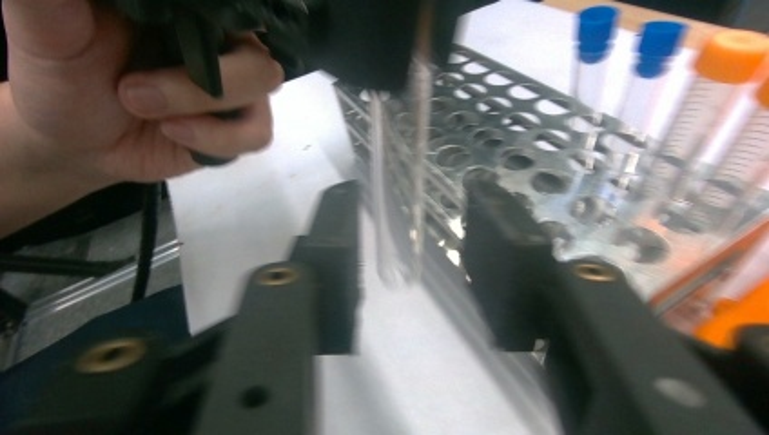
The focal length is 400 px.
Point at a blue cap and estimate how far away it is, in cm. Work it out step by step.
Position in the image: (597, 26)
Opposite edges: (577, 32), (611, 35)
Apparent size = √((611 − 577)² + (35 − 32)²) = 34 px
Actual size ≈ 1.4 cm
Depth = focal length × actual size ÷ apparent size = 400 × 1.4 ÷ 34 = 16.5 cm
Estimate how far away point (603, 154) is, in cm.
18.9
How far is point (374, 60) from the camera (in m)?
0.082
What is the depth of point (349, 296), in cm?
8.3
